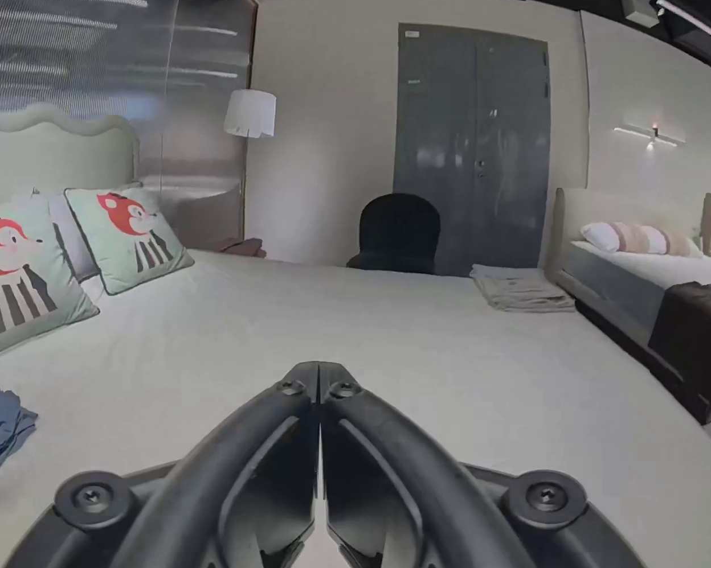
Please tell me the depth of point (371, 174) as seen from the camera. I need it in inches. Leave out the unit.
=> 103.7
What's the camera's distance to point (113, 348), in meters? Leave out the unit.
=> 0.561
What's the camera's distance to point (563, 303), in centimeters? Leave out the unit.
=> 93.4
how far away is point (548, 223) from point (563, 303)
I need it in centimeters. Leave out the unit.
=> 211.2
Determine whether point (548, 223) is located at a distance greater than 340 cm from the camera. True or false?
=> false
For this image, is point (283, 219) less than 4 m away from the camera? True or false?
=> true
